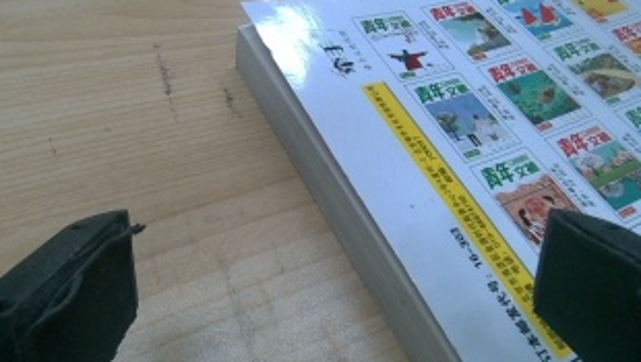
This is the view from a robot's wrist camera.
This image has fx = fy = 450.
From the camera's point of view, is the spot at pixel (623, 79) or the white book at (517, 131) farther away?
The spot at pixel (623, 79).
